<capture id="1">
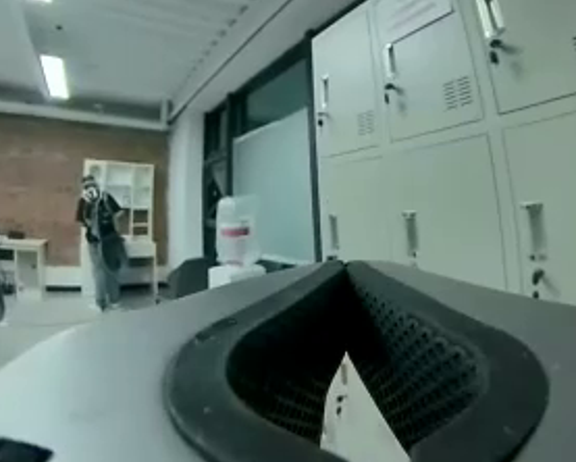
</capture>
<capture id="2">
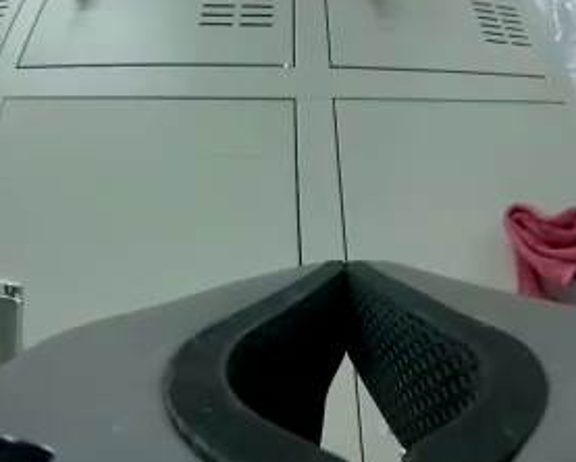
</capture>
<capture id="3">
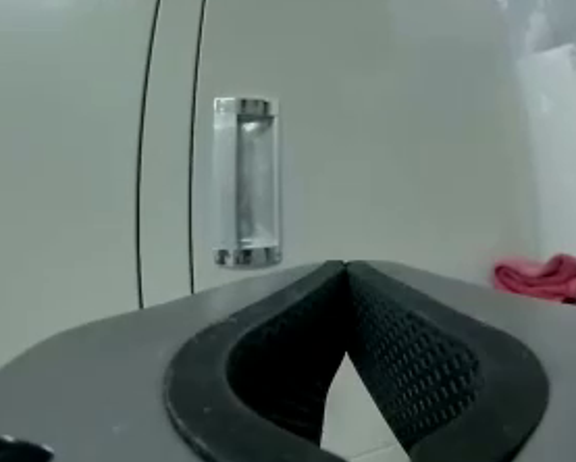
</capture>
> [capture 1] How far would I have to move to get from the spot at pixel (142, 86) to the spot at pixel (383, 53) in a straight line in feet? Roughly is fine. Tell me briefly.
approx 14 ft
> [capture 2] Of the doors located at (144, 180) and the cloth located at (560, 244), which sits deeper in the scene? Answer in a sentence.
I think the doors.
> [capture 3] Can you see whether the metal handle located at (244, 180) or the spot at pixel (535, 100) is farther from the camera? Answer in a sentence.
My answer is the spot at pixel (535, 100).
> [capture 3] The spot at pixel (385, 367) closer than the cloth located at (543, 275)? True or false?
True.
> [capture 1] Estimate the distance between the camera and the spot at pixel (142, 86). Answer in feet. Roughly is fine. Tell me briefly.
Maybe 13 ft.
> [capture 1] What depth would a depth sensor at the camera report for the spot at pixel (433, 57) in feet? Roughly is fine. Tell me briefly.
2 ft, roughly.
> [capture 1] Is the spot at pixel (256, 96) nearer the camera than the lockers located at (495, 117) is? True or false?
False.
